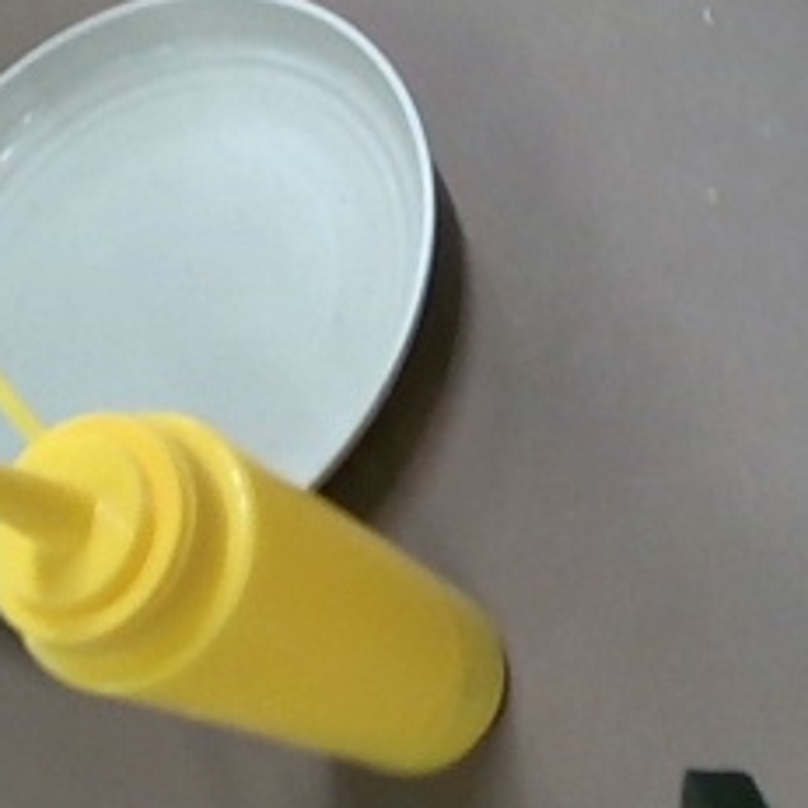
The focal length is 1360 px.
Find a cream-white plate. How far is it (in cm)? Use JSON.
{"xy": [180, 215], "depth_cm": 42.3}
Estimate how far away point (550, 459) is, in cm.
34.8
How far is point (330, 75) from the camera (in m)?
0.411
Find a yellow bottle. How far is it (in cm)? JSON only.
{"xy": [173, 578], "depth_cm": 20.7}
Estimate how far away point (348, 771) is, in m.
0.334
